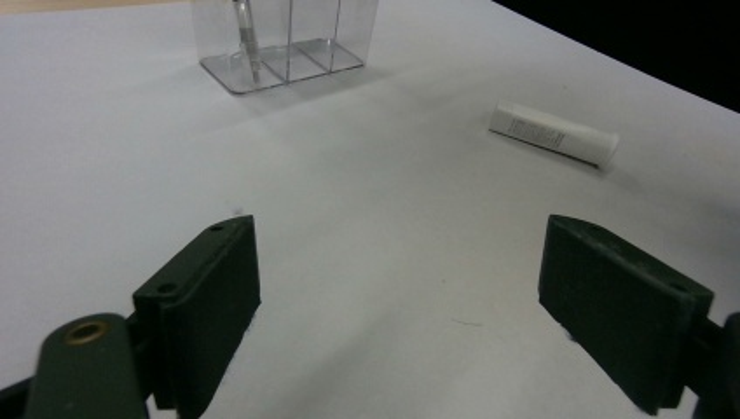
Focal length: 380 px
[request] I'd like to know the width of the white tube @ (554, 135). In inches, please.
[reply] 0.9 inches
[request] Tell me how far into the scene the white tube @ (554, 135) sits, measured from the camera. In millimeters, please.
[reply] 277 millimeters
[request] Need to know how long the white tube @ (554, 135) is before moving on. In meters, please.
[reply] 0.090 meters
